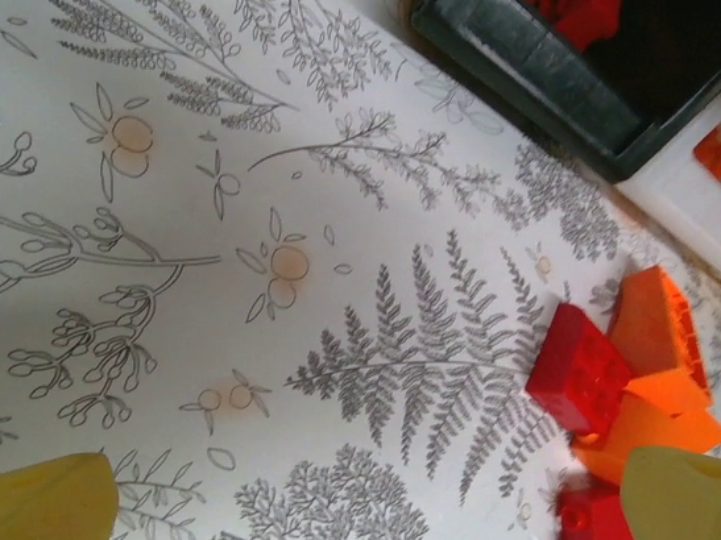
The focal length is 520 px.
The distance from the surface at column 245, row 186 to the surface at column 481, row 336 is 108 millimetres.
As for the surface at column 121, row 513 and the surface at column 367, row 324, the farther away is the surface at column 367, row 324.
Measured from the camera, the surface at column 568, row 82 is 193 millimetres away.
